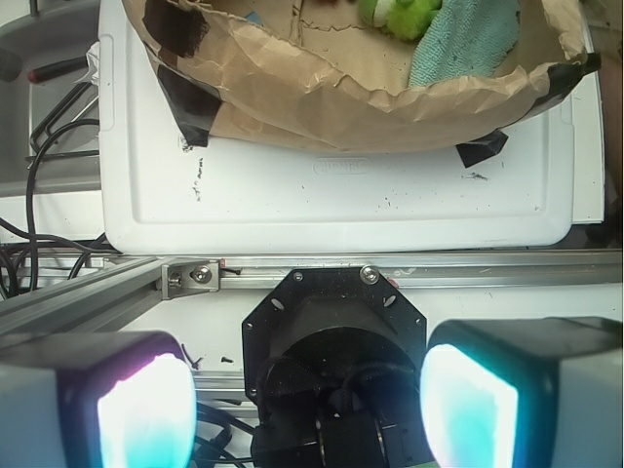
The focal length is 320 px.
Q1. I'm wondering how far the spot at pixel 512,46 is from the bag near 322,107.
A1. 20.6 centimeters

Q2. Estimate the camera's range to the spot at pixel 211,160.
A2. 28.7 centimeters

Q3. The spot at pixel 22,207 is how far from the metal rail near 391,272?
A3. 37.7 centimeters

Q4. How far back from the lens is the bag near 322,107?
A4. 15.6 centimeters

